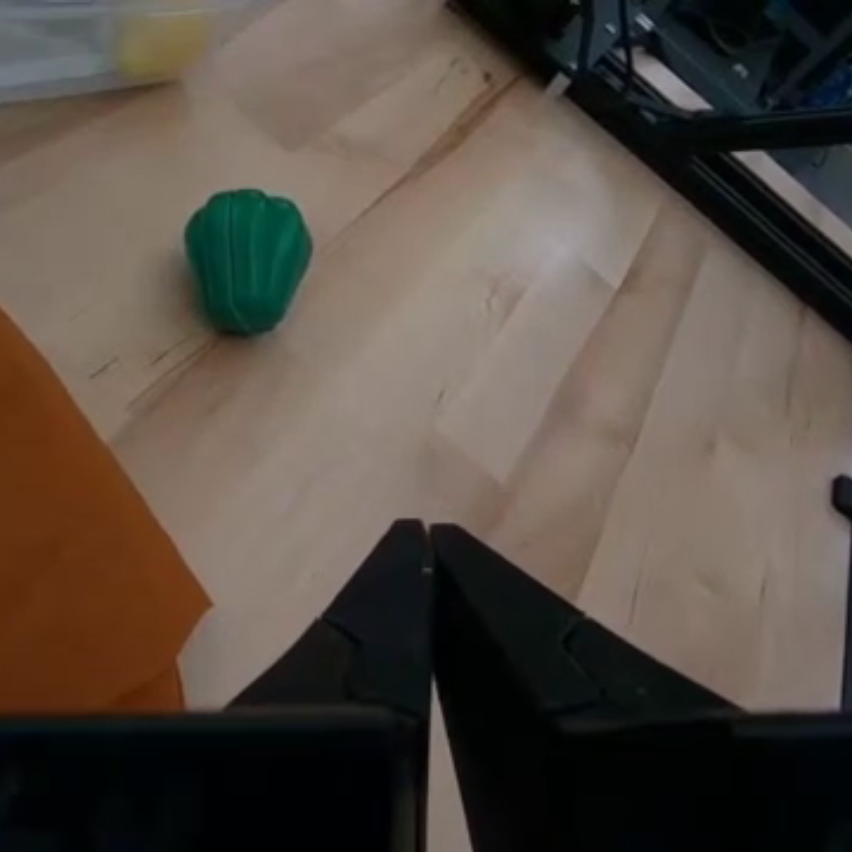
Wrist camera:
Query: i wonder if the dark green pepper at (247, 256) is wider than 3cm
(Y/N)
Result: Y
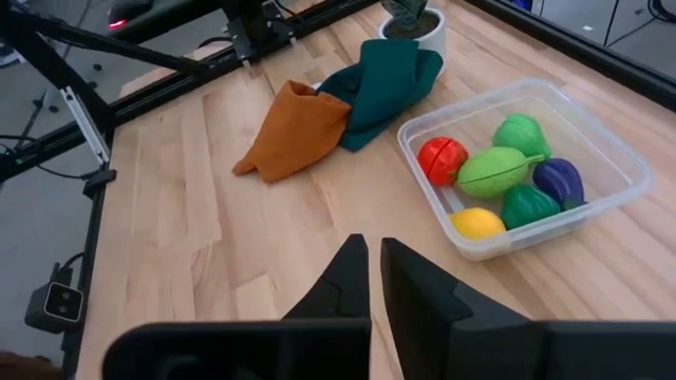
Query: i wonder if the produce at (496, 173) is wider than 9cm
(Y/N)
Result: N
